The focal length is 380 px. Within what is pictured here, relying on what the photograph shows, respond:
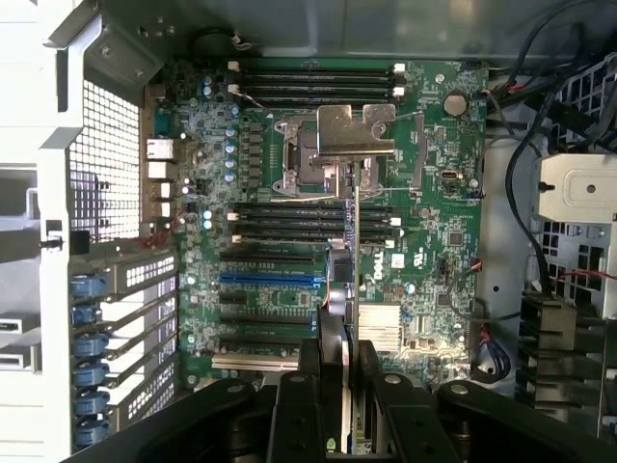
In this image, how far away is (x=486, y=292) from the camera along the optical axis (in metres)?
0.366

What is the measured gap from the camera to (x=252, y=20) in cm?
29.2

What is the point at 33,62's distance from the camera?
0.383 metres

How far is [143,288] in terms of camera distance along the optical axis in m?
0.298

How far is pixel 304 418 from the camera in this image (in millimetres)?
85

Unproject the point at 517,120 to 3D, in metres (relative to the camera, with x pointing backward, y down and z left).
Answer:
(-0.352, -0.109, -0.196)

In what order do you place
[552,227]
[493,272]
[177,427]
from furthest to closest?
[493,272] > [552,227] > [177,427]

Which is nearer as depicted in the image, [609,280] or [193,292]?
[609,280]

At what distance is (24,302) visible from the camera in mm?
392

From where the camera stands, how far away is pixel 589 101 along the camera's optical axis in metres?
0.293

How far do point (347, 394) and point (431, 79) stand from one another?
0.304 m

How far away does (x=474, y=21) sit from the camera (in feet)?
0.897

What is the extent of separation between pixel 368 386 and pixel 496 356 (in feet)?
0.960

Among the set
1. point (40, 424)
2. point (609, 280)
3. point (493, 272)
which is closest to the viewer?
point (609, 280)

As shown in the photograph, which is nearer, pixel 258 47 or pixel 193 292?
pixel 258 47

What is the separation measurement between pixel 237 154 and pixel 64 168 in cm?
16.4

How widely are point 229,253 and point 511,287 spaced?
0.273 meters

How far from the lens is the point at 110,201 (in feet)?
0.917

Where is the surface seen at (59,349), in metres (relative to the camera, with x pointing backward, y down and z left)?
(-0.220, 0.067, 0.146)

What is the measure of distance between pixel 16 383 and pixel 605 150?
1.930ft

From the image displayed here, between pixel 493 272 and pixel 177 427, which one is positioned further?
pixel 493 272

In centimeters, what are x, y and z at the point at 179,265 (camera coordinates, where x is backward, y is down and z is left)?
(-36.9, 2.9, 12.5)
